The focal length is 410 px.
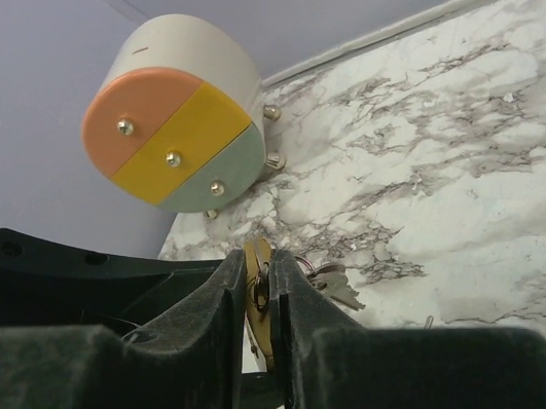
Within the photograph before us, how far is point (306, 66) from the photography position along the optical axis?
2.318ft

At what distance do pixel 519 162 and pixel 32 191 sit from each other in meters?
0.70

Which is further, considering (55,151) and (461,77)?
(55,151)

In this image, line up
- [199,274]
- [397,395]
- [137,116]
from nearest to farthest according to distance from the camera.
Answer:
[397,395], [199,274], [137,116]

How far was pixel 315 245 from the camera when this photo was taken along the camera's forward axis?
0.47 metres

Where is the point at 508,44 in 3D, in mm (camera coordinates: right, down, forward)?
(240, -163, 406)

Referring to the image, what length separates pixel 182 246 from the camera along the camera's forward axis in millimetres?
713

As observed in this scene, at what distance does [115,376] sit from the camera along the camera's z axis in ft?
0.13

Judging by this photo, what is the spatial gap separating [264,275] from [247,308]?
0.01 meters

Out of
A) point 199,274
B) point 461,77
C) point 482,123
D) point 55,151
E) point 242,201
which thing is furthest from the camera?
point 55,151

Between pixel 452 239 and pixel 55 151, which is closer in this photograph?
pixel 452 239

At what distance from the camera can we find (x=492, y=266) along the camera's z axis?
0.31 m

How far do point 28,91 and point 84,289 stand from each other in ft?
2.10

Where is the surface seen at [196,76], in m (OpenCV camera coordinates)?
(-0.090, -0.152, 0.482)

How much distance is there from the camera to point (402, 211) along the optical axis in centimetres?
40.2

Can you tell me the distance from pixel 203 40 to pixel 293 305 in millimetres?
533

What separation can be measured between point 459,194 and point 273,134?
1.206 feet

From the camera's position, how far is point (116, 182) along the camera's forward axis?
23.10 inches

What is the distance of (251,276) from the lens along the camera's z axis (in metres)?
0.15

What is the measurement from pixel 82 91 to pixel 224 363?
0.76m

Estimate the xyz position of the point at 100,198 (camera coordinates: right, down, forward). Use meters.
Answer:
(-0.316, -0.010, 0.743)

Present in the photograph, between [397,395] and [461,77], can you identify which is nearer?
[397,395]

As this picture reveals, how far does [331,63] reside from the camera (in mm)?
667
